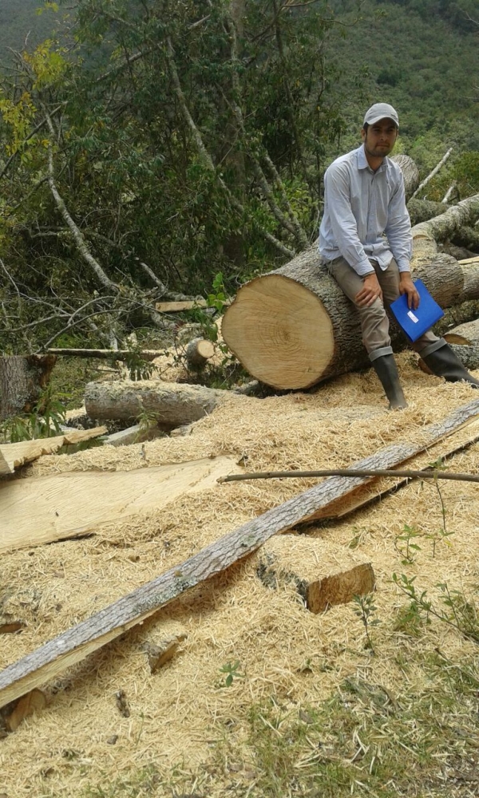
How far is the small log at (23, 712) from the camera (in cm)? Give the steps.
Opposite edges: (0, 724), (45, 695)
True size ≈ 17.1 cm
Size in pixels = √((45 - 0)² + (724 - 695)²) = 54 px
Focal length ≈ 650 px
Depth = focal length × true size / size in pixels = 650 × 17.1 / 54 = 205.8 cm
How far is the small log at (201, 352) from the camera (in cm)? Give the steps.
Opposite edges: (200, 338), (200, 370)
True size ≈ 25.8 cm
Size in pixels = 370 - 338 = 32 px
Depth = focal length × true size / size in pixels = 650 × 25.8 / 32 = 524.1 cm
